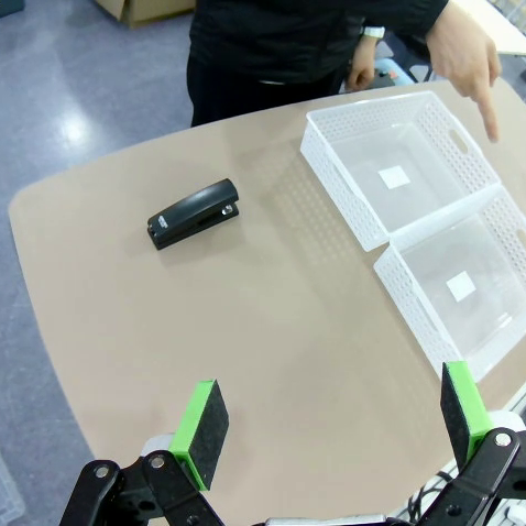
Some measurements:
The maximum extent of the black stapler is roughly 117 mm.
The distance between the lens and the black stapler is 467 mm.
